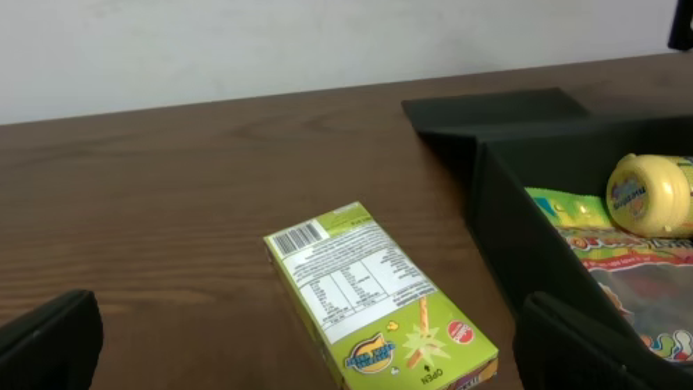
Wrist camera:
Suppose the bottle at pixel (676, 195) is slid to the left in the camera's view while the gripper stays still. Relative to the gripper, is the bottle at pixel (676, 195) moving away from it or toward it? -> Toward it
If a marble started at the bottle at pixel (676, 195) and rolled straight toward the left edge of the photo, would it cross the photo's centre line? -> Yes
